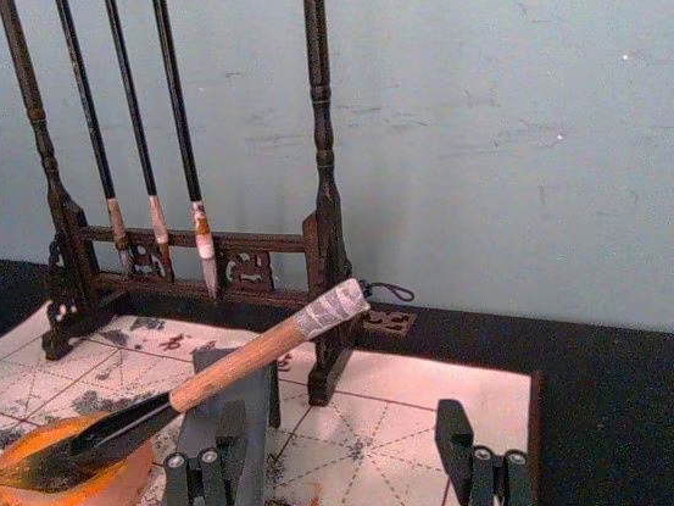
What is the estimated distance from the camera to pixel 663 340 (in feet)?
1.204

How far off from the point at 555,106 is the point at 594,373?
193mm

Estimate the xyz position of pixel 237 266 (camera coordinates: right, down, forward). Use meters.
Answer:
(-0.078, 0.011, 0.371)

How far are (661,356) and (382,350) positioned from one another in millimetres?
201

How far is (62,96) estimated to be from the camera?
1.704ft

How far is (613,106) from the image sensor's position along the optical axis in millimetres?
343

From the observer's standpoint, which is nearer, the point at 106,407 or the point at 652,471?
the point at 652,471

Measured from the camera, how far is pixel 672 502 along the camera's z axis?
24.6 cm

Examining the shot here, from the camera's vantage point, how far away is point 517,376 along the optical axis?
13.43 inches

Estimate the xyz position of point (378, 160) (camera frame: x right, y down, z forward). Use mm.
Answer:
(36, -80, 419)

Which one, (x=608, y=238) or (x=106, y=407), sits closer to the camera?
(x=106, y=407)

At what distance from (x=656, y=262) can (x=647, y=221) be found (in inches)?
1.35

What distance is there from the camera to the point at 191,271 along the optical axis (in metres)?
0.550

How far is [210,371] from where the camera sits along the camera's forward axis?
229mm

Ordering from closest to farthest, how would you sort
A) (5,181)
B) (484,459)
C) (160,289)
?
(484,459), (160,289), (5,181)

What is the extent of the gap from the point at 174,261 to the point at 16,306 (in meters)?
0.182

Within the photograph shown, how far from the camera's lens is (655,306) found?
15.06 inches

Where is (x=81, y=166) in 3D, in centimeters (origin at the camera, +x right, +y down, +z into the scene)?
(-29.8, -10.1, 54.8)

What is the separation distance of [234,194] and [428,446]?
312mm

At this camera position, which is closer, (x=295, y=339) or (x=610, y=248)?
(x=295, y=339)

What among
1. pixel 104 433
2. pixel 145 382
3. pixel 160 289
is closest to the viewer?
pixel 104 433

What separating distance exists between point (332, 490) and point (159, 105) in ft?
1.305

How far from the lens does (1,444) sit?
319 millimetres
